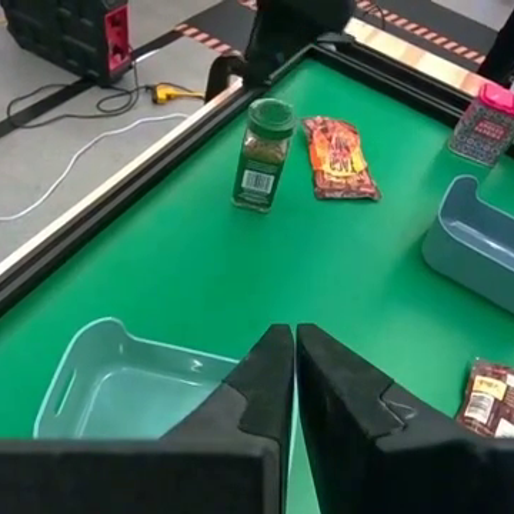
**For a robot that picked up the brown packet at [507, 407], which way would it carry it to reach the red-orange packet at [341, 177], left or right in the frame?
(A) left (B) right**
(A) left

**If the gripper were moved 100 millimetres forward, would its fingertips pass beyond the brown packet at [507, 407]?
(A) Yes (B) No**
(B) No

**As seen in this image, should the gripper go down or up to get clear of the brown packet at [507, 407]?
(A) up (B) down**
(A) up

